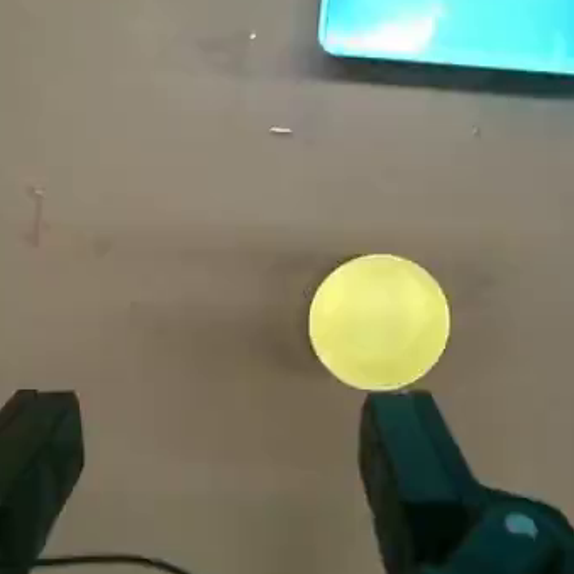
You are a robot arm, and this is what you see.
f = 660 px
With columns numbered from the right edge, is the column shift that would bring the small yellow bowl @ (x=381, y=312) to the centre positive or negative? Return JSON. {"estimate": "positive"}
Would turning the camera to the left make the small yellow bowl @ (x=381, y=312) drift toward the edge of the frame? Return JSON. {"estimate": "yes"}
